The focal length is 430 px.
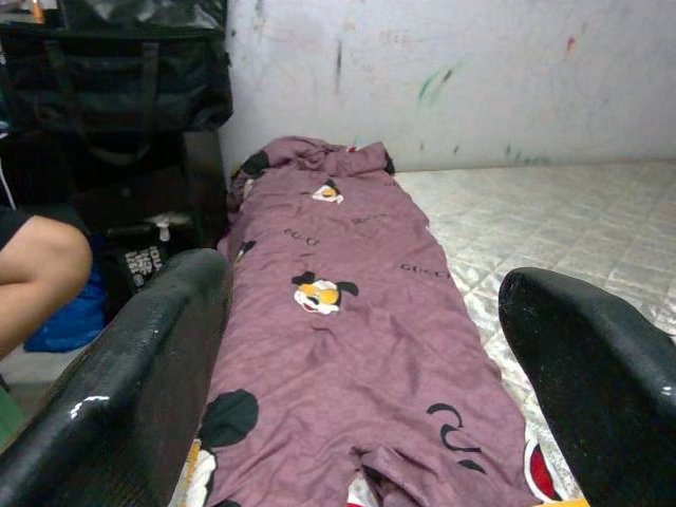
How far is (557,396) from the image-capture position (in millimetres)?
81

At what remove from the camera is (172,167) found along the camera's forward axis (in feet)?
3.363

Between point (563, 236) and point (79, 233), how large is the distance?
101.5 cm

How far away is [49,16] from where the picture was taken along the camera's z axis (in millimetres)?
1131

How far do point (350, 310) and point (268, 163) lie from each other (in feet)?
2.356

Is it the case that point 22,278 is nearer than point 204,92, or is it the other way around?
point 22,278

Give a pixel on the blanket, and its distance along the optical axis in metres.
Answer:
[339,326], 0.702 metres

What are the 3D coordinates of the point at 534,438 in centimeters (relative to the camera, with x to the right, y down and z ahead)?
(22.6, 21.6, 49.8)

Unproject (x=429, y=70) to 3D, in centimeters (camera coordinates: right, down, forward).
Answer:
(27.3, -56.6, 132.2)

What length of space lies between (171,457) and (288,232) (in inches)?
36.03

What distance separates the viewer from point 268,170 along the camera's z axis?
128.7cm

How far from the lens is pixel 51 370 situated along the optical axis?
45.32 inches

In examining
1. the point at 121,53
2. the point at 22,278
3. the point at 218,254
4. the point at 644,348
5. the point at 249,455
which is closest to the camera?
the point at 644,348

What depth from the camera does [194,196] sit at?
1085 millimetres

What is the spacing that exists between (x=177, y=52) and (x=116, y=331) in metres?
0.993

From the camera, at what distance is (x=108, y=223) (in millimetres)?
1072

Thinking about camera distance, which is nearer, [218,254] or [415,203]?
[218,254]

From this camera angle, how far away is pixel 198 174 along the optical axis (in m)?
1.110
